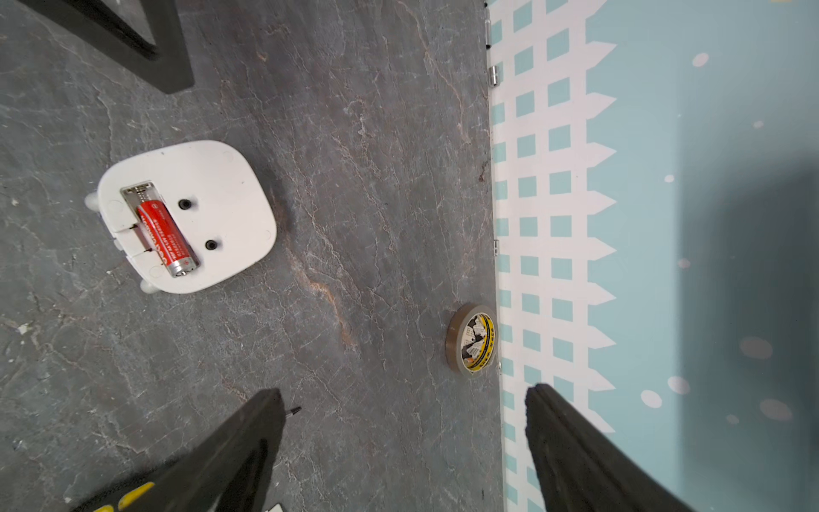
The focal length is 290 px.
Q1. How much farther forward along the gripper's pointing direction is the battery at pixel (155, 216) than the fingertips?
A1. Around 10.7 centimeters.

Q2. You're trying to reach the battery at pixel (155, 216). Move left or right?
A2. Left.

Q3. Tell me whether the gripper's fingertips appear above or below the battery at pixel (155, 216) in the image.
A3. Below.

